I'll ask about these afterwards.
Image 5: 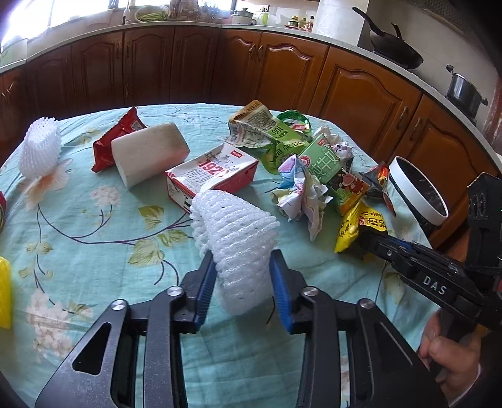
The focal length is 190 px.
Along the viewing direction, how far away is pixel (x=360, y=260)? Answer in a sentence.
The range from the camera to pixel (x=360, y=260) is 17.0 cm.

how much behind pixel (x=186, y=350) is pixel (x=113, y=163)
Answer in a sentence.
How much farther pixel (x=113, y=163) is than pixel (x=186, y=350) from the camera: 9.6 cm.

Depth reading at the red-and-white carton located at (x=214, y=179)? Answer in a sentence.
Seen from the camera, the red-and-white carton located at (x=214, y=179) lies at a depth of 16.9 cm.

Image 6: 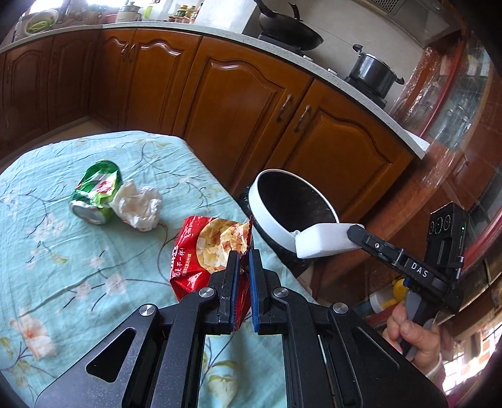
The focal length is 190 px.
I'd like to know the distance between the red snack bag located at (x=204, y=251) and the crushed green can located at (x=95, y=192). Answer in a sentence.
The estimated distance from the crushed green can located at (x=95, y=192) to the red snack bag located at (x=204, y=251) is 18.1 cm.

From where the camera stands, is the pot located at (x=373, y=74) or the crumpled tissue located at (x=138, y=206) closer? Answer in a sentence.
Comparing the pot located at (x=373, y=74) with the crumpled tissue located at (x=138, y=206), the nearer to the camera is the crumpled tissue.

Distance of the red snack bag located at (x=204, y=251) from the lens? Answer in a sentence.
The depth of the red snack bag located at (x=204, y=251) is 12.9 cm.

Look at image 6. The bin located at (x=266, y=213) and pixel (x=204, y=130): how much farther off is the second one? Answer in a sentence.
The difference in camera distance, pixel (x=204, y=130) minus the bin located at (x=266, y=213), is 46.0 cm.

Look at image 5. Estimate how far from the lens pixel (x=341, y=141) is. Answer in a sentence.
The distance from the camera to pixel (x=341, y=141) is 27.6 cm.

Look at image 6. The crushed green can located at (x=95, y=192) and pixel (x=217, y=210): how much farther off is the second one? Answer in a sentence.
From the camera, pixel (x=217, y=210) is more distant than the crushed green can located at (x=95, y=192) by 10.8 cm.

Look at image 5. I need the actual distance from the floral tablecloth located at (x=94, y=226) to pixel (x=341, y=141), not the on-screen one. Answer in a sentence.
The vector from the floral tablecloth located at (x=94, y=226) to pixel (x=341, y=141) has a length of 35.5 cm.

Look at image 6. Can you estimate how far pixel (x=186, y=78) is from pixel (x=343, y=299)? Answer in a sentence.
The direct distance between pixel (x=343, y=299) and pixel (x=186, y=78) works out to 124.6 cm.

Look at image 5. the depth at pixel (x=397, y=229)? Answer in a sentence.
Looking through the camera, pixel (x=397, y=229) is about 21.0 cm away.

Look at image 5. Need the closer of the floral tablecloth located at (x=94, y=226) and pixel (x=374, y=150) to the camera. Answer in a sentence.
Of the two, the floral tablecloth located at (x=94, y=226) and pixel (x=374, y=150), the one nearest the camera is the floral tablecloth located at (x=94, y=226).

